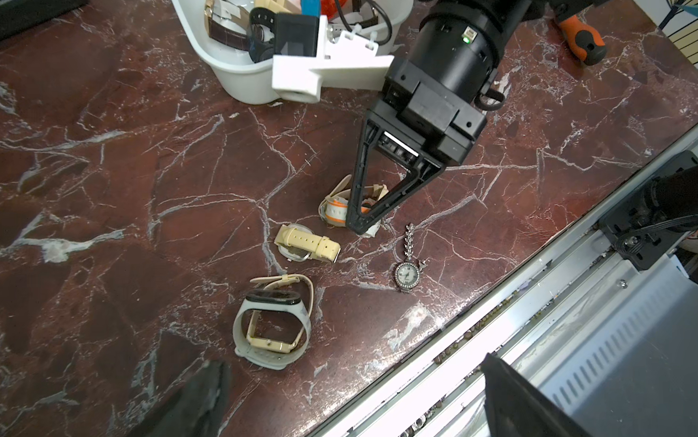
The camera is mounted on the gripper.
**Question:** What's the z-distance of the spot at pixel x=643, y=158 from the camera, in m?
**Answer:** The depth is 0.361 metres.

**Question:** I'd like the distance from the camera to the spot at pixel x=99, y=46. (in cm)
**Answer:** Maybe 31.2 centimetres.

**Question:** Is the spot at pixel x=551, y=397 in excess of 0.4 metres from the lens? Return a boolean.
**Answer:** false

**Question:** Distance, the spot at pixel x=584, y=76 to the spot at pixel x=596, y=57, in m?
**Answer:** Roughly 0.025 metres in a straight line.

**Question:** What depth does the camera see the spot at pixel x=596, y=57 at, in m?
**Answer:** About 0.372 metres from the camera.

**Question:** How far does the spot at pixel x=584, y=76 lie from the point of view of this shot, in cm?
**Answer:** About 39.0 centimetres from the camera.

